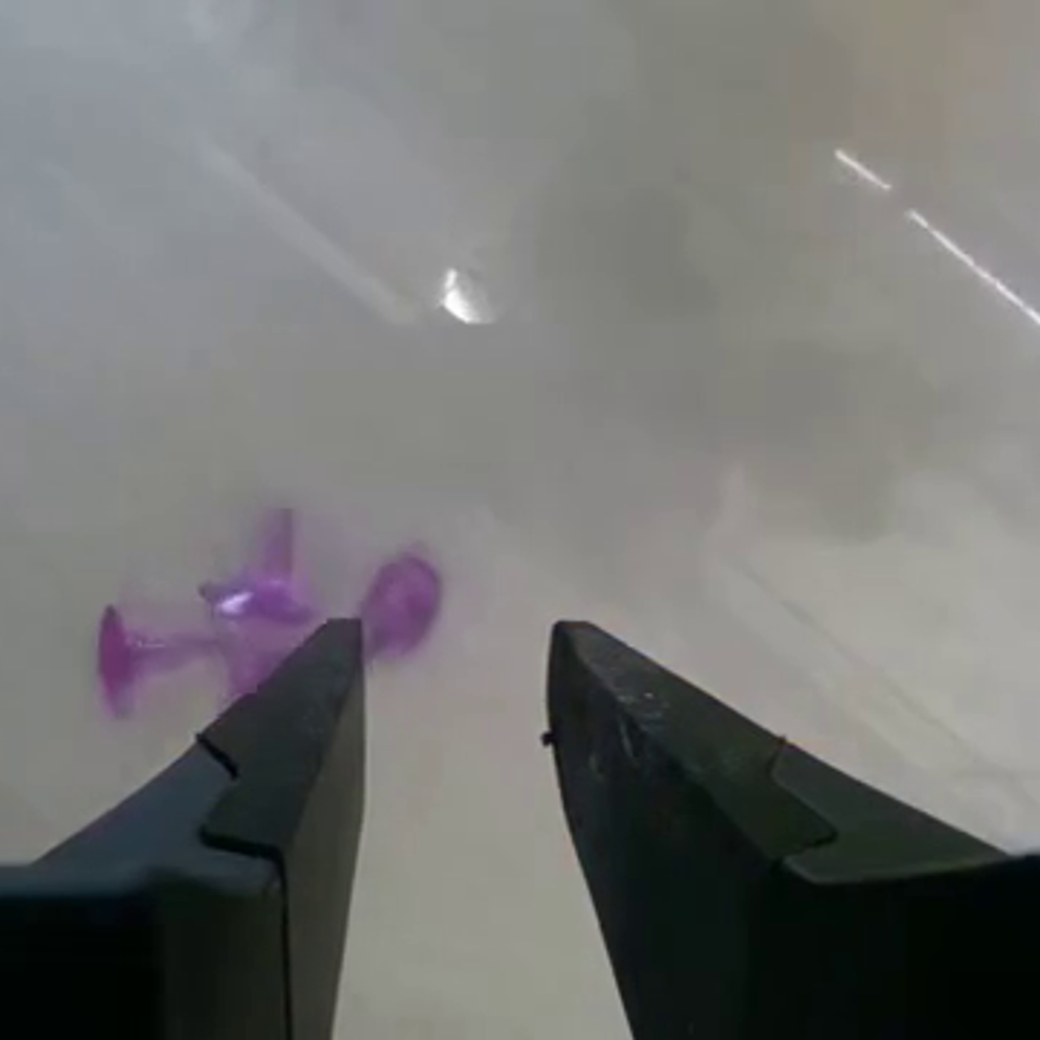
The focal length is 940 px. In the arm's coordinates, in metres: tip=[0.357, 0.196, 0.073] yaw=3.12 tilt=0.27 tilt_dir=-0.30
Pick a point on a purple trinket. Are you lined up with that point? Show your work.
Purple trinket: pixel (255, 628)
Where the gripper would land: (547, 509)
Offset right in the image ≈ -0.057 m
Offset up in the image ≈ -0.028 m
Image right, in the arm's axes = (cos(yaw), sin(yaw)) = (cos(3.12), sin(3.12)) = (-1.000, 0.022)
Image up, in the arm's axes = (-sin(yaw), cos(yaw)) = (-0.022, -1.000)
Move = offset right * image right + offset up * image up = -0.057 * (-1.000, 0.022) + (-0.028) * (-0.022, -1.000) = (0.058, 0.027) m
Target = tip + move = (0.357, 0.196) + (0.058, 0.027) = (0.415, 0.223) m
Distance to move = sqrt(0.058^2 + 0.027^2) = 0.064 m
Lined up (within 0.02 m)? 0.064 >= 0.02, so no
